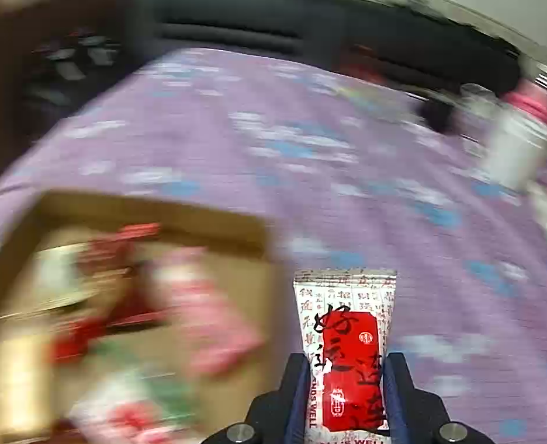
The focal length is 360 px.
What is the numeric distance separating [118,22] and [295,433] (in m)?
1.725

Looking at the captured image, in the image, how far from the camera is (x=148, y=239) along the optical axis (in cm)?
26.8

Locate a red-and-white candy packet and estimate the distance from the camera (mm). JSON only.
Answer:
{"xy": [347, 345], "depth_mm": 112}

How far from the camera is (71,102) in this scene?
1.031m

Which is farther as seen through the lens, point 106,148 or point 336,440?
point 106,148

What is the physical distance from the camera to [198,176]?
13.34 inches

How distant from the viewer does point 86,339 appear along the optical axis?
19.0 cm

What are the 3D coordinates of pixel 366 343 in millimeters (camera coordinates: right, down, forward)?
(30, 40, 111)

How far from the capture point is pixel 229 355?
0.639 feet

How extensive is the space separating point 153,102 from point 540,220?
21.20 inches

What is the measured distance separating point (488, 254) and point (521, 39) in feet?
5.422

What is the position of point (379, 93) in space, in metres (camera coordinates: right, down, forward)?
(0.178, -0.234, 0.594)

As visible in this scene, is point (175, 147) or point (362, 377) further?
point (175, 147)

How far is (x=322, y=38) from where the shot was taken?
1283mm

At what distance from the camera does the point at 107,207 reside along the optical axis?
258 mm

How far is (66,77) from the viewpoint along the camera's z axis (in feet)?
3.424

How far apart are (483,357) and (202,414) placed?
20.8 centimetres

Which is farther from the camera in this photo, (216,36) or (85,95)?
(216,36)
